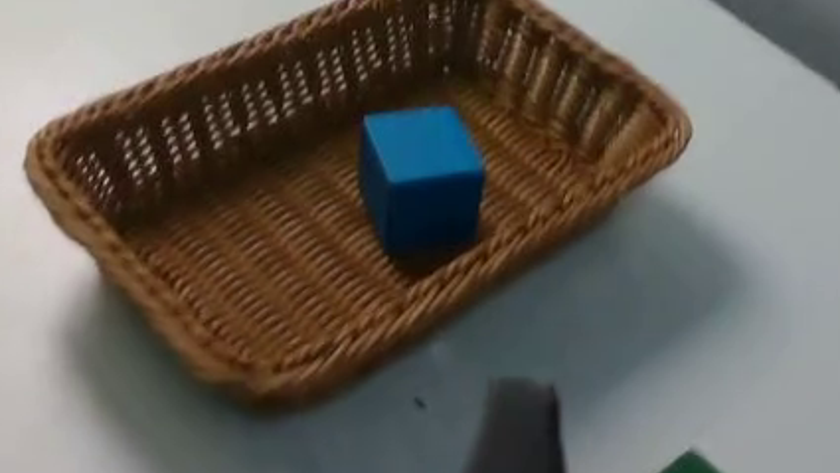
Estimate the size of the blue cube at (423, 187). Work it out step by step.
Physical size: about 7.4 cm
Edges: (413, 109), (432, 252)
Size in the image = sqrt((432 - 413)^2 + (252 - 109)^2) = 144 px
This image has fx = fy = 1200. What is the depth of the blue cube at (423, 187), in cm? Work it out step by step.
Distance = focal length * physical size / size in the image = 1200 * 7.4 / 144 = 61.7 cm
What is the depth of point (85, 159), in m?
0.581
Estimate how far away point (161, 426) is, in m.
0.534
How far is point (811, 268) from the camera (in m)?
0.652
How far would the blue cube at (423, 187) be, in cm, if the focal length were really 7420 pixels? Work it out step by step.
Distance = focal length * physical size / size in the image = 7420 * 7.4 / 144 = 381.3 cm
